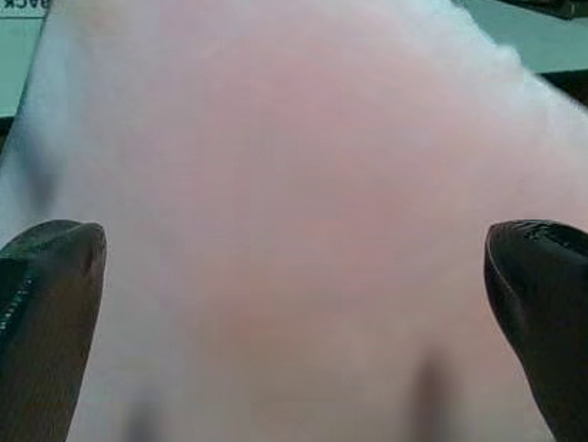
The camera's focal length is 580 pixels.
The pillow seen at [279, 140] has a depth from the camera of 6.5 inches.
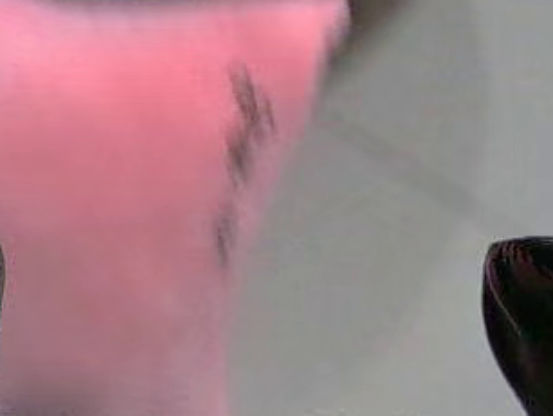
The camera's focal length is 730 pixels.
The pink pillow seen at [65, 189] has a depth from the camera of 14.6 inches.
